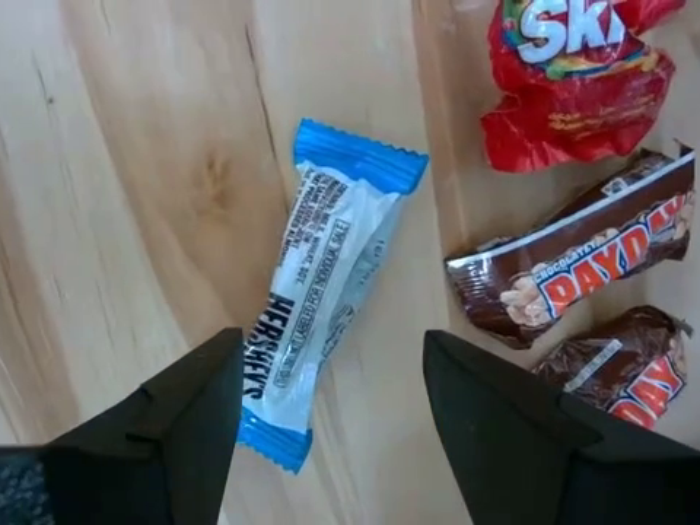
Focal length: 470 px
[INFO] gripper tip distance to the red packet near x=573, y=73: 3.6 inches
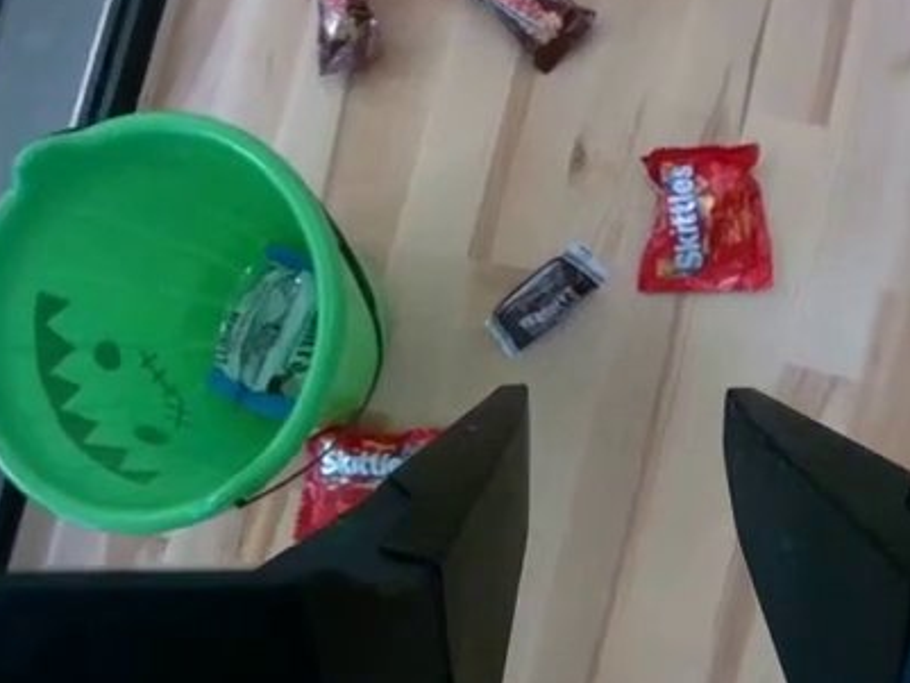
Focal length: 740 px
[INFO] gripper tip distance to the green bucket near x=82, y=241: 12.8 inches
